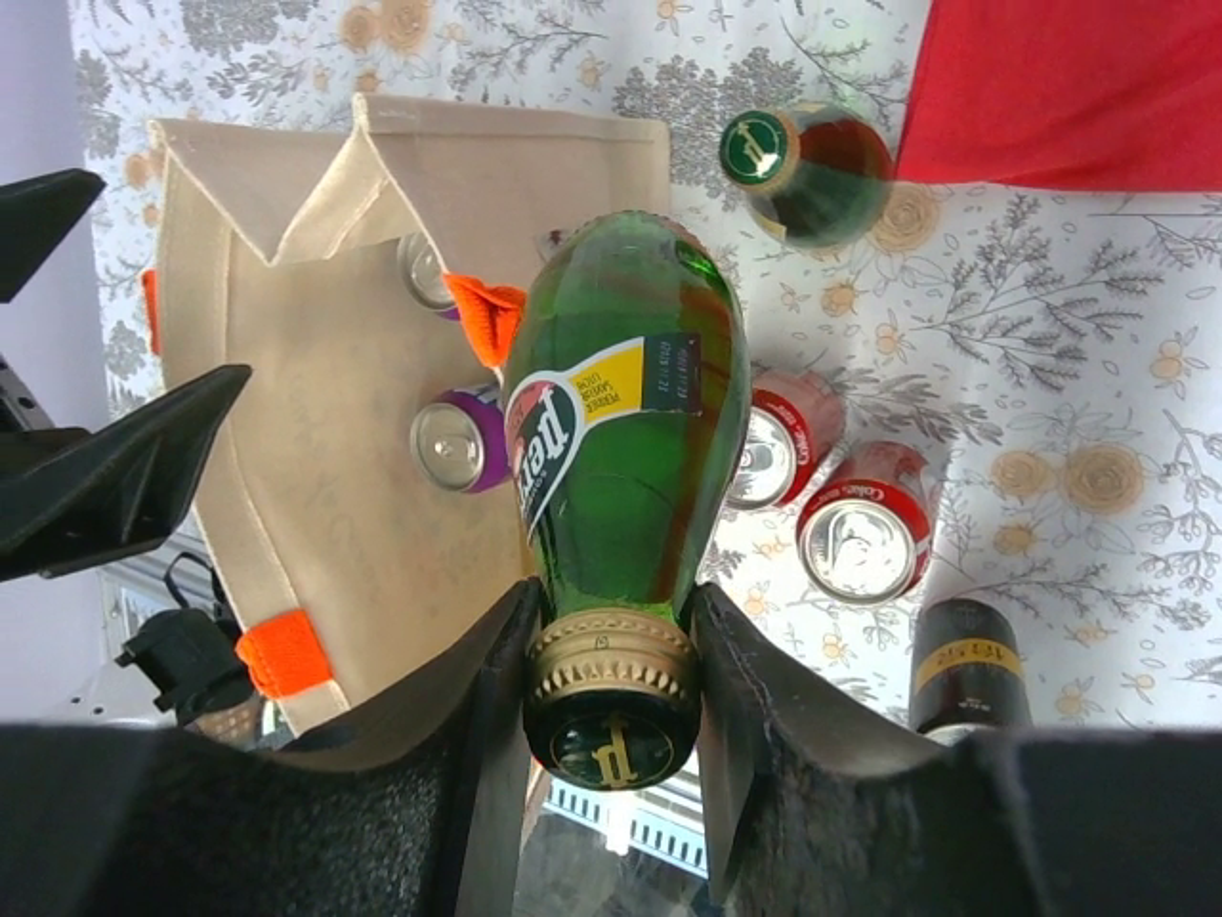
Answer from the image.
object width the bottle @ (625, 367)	4.2 cm
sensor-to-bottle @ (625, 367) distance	16.0 cm
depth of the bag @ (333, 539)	40.8 cm
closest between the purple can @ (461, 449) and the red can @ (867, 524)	The red can
